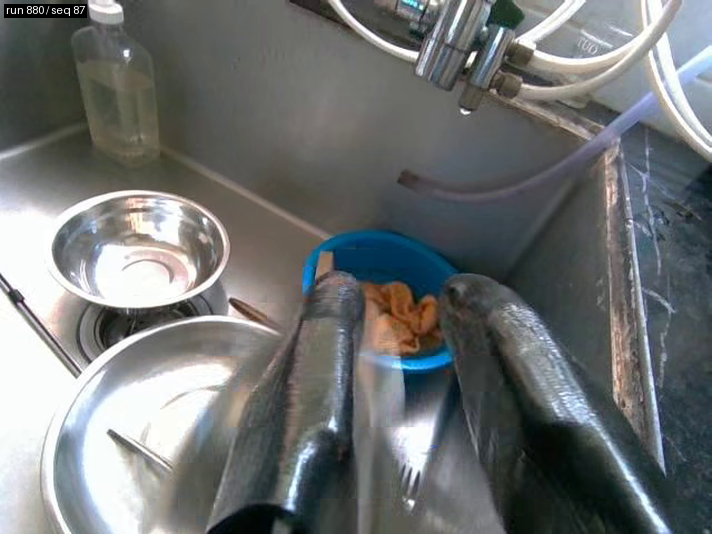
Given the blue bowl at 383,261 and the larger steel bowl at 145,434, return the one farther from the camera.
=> the blue bowl
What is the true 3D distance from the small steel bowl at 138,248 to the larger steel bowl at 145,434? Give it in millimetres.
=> 186 mm
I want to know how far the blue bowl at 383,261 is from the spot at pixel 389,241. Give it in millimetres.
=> 22 mm
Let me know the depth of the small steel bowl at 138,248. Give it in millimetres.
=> 423 mm
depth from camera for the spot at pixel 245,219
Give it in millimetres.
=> 505 mm
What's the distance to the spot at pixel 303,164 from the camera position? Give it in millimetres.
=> 476 mm
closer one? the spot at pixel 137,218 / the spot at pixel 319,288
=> the spot at pixel 319,288
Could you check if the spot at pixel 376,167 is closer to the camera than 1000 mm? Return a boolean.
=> true
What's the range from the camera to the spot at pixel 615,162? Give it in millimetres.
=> 296 mm
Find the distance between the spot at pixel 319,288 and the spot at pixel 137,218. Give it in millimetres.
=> 386 mm
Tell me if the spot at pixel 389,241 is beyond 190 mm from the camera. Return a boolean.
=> true
